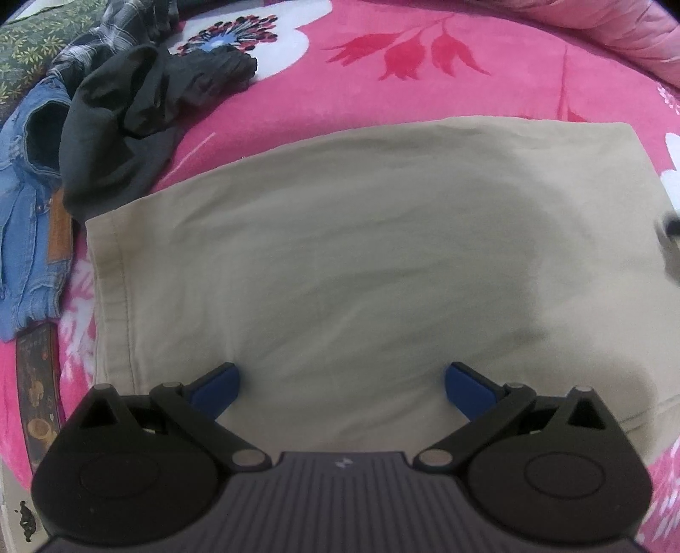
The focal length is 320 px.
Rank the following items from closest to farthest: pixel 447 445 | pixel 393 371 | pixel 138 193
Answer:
pixel 447 445, pixel 393 371, pixel 138 193

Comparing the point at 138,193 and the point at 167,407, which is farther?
the point at 138,193

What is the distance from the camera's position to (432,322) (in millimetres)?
133

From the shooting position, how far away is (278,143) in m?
0.189

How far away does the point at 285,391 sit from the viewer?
13.1 cm

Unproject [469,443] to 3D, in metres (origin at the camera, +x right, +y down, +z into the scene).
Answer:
(0.030, 0.035, 0.065)

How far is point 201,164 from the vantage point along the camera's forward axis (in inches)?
7.49

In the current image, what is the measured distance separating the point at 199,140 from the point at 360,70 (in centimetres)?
13.2

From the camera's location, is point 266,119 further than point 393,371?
Yes

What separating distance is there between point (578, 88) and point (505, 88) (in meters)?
0.095

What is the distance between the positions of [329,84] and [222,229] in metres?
0.146

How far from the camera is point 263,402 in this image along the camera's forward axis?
0.131 metres

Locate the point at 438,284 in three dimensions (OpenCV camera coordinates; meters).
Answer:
(0.042, -0.005, 0.136)

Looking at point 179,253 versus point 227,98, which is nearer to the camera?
point 179,253

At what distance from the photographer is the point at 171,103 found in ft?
0.558

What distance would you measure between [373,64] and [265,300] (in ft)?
0.672

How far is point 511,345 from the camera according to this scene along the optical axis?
129 millimetres

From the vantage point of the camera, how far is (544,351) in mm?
127

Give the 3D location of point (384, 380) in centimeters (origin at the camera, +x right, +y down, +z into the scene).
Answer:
(1.8, 3.6, 13.0)

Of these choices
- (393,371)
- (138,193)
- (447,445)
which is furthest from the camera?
(138,193)

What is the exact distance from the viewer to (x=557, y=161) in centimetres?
15.5

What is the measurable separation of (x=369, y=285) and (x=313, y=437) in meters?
0.071

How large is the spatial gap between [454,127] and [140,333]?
0.203 meters
